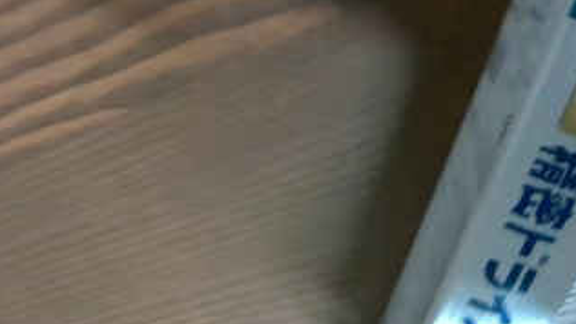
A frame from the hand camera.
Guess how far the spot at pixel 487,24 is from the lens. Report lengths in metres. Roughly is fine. Its depth is about 0.16 m.
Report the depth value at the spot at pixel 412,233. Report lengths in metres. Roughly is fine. 0.18 m or so.
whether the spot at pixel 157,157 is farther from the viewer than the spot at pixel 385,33 yes
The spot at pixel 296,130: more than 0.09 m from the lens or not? yes
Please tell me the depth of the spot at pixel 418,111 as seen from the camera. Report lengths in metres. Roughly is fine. Around 0.17 m.
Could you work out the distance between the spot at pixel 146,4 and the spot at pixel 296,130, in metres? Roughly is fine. Close to 0.06 m.
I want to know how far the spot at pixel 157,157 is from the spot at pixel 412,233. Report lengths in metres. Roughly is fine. Best guess: 0.09 m.
